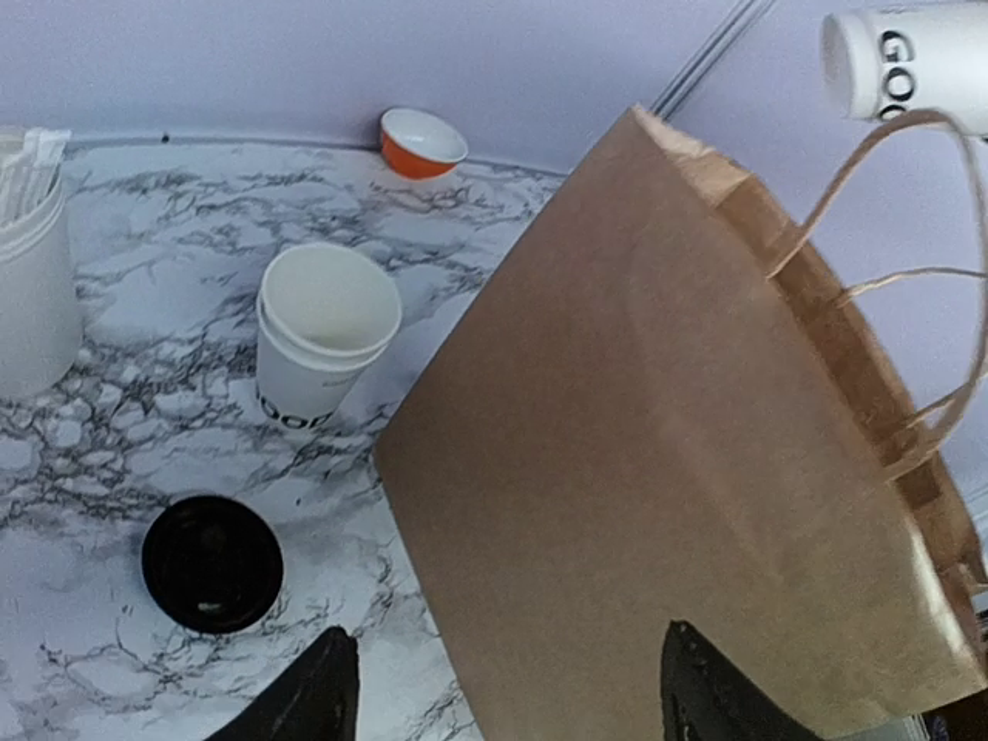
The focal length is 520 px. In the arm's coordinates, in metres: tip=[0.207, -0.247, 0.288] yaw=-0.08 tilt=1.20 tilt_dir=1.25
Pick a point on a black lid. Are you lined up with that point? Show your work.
Black lid: pixel (210, 554)
Going straight down, the gripper lands at: (298, 702)
Gap right in the image ≈ -0.073 m
Gap up in the image ≈ 0.081 m
Image right, in the arm's axes = (cos(yaw), sin(yaw)) = (cos(-0.08), sin(-0.08)) = (0.997, -0.080)
Image up, in the arm's axes = (-sin(yaw), cos(yaw)) = (0.080, 0.997)
Move = gap right × image right + gap up × image up = -0.073 × (0.997, -0.080) + 0.081 × (0.080, 0.997) = (-0.066, 0.087) m
Target = tip + move = (0.207, -0.247) + (-0.066, 0.087) = (0.141, -0.160) m
Length of the move = √((-0.066)² + 0.087²) = 0.109 m
Lined up (within 0.02 m)? 0.109 ≥ 0.02, so no
